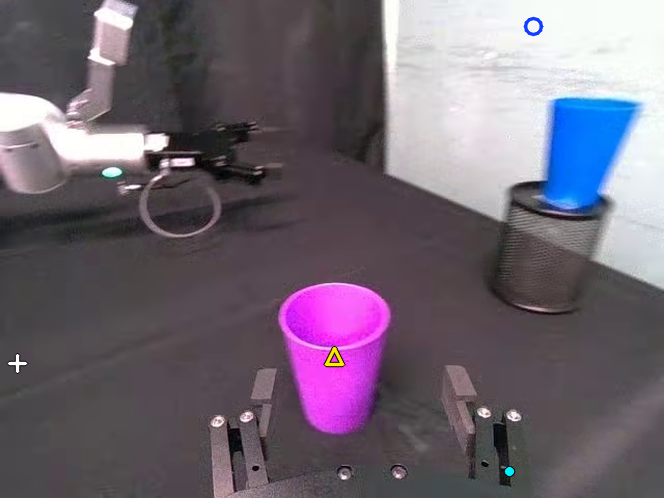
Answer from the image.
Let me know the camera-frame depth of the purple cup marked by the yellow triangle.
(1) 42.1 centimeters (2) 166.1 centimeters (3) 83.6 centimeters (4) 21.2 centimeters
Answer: 4
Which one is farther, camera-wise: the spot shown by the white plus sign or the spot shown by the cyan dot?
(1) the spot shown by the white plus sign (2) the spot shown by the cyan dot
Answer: 1
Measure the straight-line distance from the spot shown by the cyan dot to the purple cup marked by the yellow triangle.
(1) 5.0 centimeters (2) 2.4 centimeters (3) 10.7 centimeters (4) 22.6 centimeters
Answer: 3
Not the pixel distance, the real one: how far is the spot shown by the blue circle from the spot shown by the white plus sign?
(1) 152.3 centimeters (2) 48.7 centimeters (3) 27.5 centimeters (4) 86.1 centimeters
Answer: 4
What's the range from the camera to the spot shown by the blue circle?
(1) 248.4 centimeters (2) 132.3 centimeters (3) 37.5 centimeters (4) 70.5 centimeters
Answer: 4
